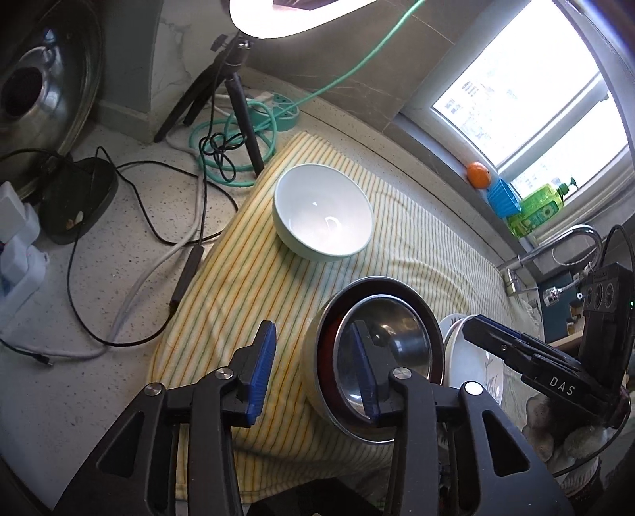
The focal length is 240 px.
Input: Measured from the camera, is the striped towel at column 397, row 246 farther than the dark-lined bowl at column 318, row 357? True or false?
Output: true
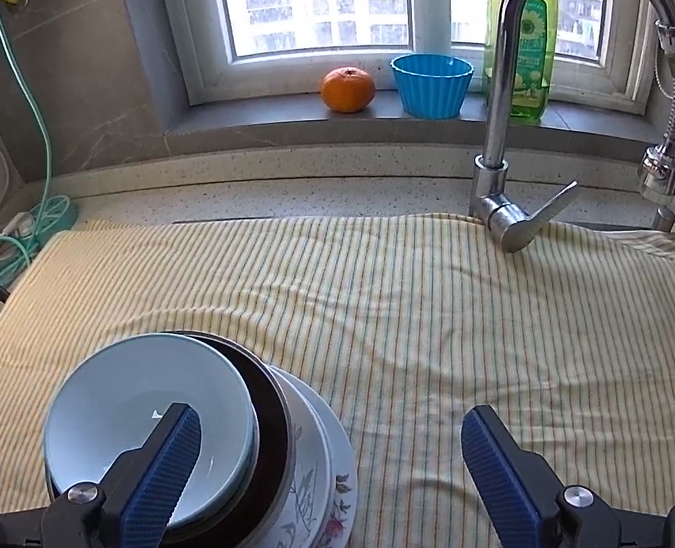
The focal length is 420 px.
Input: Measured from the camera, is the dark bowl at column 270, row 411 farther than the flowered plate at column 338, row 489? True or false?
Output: false
